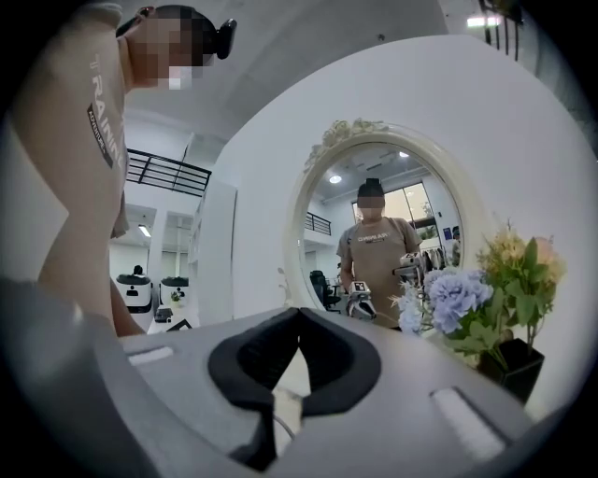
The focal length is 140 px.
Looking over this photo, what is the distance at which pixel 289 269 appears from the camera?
1.589 ft

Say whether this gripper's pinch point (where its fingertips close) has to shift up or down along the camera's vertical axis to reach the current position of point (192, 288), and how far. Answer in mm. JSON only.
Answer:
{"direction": "down", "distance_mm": 534}

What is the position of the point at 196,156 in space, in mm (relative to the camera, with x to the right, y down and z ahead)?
(-3111, -2450, 3375)

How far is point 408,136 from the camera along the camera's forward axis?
263 millimetres

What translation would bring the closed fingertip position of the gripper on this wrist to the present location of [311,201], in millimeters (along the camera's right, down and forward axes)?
(52, -188, 413)

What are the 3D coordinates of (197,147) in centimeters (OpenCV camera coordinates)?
(-319.6, -280.4, 342.6)

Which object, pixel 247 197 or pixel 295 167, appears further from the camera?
pixel 247 197

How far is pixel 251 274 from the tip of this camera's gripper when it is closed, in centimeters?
73.3

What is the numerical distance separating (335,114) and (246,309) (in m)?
1.103

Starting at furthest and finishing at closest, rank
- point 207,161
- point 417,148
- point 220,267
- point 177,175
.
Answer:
1. point 207,161
2. point 177,175
3. point 220,267
4. point 417,148

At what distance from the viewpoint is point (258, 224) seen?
0.775 meters

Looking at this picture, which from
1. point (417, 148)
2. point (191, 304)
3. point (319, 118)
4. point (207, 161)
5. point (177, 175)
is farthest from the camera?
point (207, 161)

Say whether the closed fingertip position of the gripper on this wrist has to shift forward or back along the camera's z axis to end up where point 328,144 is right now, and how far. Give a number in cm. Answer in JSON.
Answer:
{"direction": "forward", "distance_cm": 32.0}

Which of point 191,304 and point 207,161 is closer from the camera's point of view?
point 191,304

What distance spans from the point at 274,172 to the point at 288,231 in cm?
40.6

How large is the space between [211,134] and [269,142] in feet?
14.758

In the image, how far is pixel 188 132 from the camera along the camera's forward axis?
3.036m

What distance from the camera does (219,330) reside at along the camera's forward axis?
0.062m

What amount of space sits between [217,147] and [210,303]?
16.483ft

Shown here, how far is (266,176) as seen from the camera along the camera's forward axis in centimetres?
78.1

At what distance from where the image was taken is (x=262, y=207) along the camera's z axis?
767 millimetres

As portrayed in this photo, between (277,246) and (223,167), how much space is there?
2.041 m

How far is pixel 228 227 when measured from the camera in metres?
1.085

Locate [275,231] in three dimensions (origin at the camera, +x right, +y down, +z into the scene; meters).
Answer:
(-0.110, -0.027, 0.631)

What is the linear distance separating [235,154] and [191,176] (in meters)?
2.253

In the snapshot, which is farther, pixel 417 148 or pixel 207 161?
pixel 207 161

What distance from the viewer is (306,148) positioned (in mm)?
546
